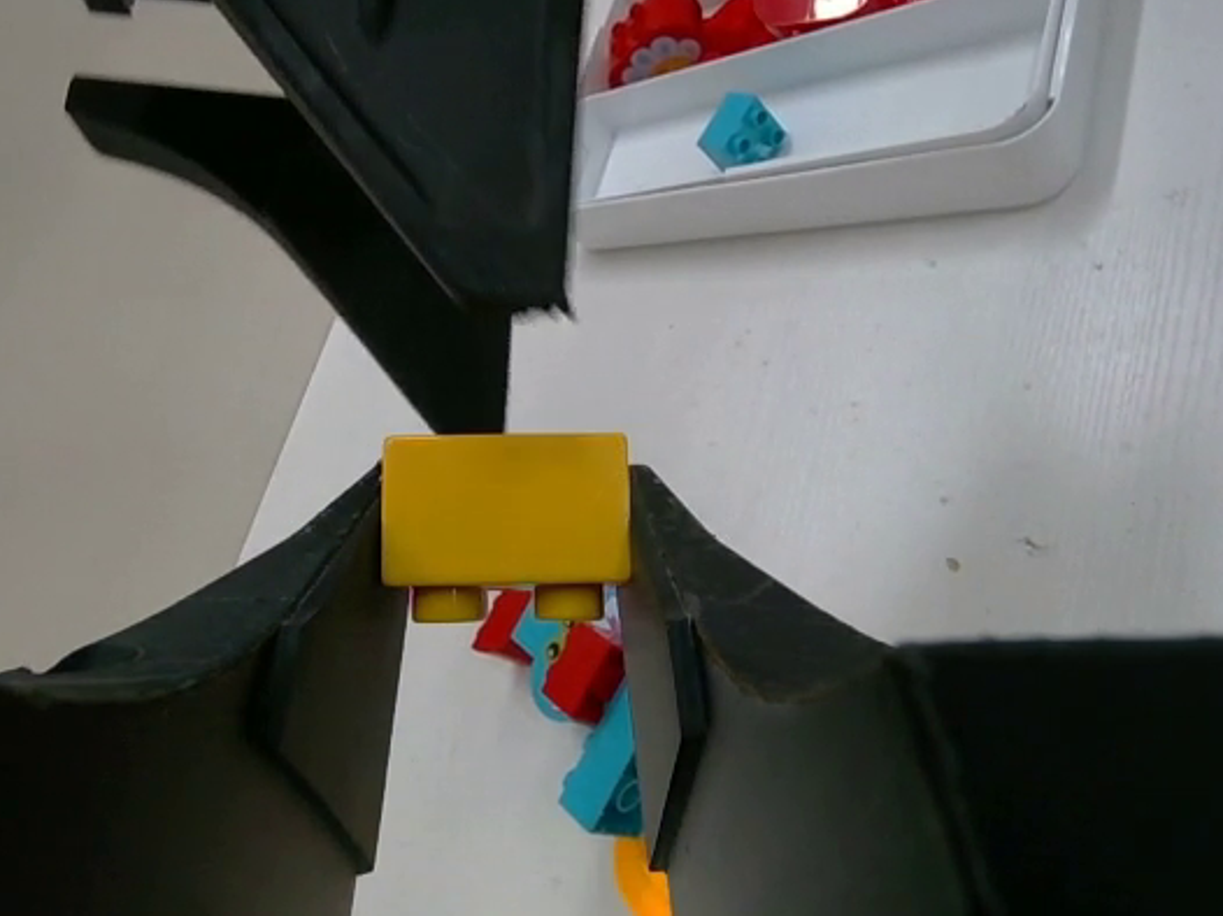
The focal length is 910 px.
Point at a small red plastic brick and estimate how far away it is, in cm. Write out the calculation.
Position in the image: (582, 680)
Opposite edges: (566, 712), (606, 636)
Apparent span = sqrt((606 - 566)^2 + (712 - 636)^2) = 86 px
True span ≈ 3.2 cm
Distance from the camera = focal length * true span / apparent span = 910 * 3.2 / 86 = 33.9 cm
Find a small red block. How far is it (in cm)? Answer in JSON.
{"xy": [496, 638], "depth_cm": 41.5}
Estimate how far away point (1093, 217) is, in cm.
34.6
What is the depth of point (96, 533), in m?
0.570
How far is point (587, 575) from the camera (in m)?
0.113
